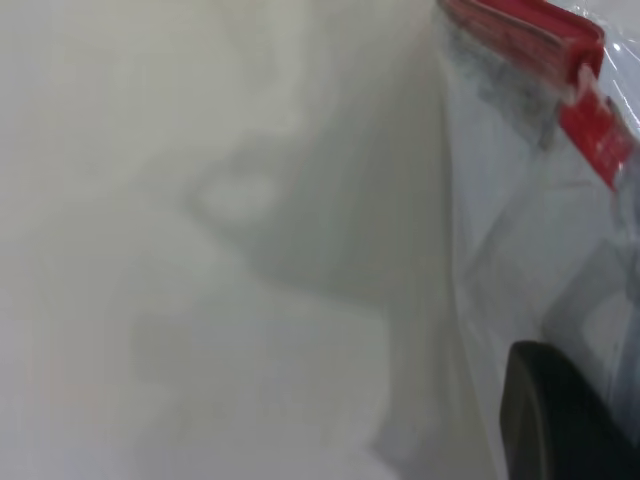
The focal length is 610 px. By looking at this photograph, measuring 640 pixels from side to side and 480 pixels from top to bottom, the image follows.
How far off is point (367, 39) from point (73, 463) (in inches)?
9.89

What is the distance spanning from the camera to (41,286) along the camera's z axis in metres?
0.29

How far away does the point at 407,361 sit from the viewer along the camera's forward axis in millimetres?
261

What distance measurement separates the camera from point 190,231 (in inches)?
11.57

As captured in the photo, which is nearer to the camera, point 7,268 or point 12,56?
point 7,268

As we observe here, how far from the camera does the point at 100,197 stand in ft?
1.00

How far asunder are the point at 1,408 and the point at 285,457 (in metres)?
0.12

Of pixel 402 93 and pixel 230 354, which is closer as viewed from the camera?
pixel 230 354

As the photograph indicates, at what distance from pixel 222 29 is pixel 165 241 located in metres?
0.13

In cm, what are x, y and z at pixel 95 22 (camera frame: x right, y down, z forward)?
(-13.2, -12.9, 35.4)

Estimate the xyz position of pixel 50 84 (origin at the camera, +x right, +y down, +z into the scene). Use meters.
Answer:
(-0.151, -0.089, 0.338)

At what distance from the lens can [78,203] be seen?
30.5cm

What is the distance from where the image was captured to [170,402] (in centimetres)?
25.9

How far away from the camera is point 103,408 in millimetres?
260

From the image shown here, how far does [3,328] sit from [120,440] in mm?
78

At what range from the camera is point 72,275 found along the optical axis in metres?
0.29
